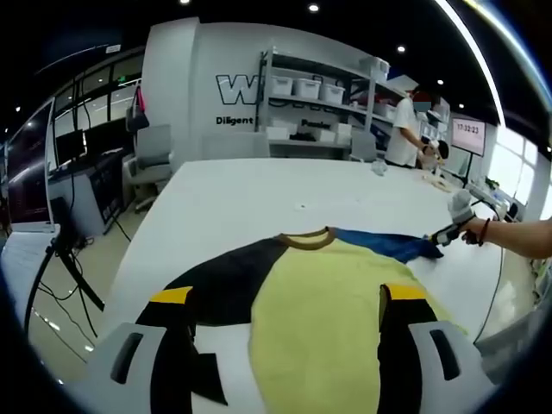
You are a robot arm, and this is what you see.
What's the depth of the office chair @ column 153, row 155 in this frame in metres? 1.72
I want the one farther from the camera, the spot at column 304, row 342 or the spot at column 429, row 164. spot at column 429, row 164
is the camera less than 0.45 meters away from the white table @ column 260, row 185
Return a boolean. false
how far is it the white table @ column 260, row 185 to the standing person @ column 400, row 130
I need it in metres. 1.41
camera distance: the standing person @ column 400, row 130 less than the spot at column 366, row 350? Return a boolean. false
what is distance of the spot at column 197, row 84 to the camera
I need it in metres. 1.94
Estimate how far the spot at column 304, row 342 lies from the spot at column 171, row 85 in the physical scene. I need it in metres. 2.65
How far off is the spot at column 153, row 97 from whoever took this picture in metres? 1.61
